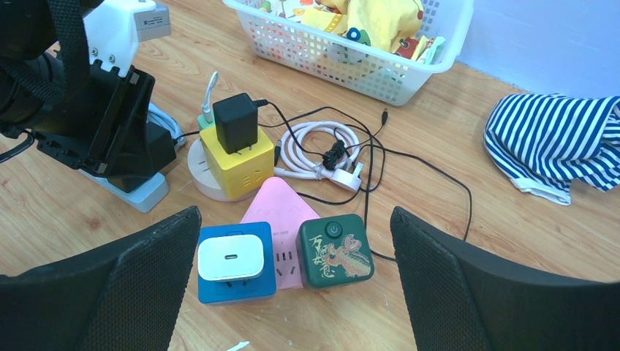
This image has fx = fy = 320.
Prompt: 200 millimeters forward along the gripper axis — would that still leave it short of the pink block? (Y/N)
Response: N

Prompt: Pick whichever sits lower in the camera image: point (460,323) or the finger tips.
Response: Point (460,323)

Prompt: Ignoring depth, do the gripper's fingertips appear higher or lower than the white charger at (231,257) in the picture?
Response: Higher

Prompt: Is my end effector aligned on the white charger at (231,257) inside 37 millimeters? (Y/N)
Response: N

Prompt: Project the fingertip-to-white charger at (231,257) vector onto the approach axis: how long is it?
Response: Approximately 11 millimeters

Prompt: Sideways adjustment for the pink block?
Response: 24 millimeters to the left

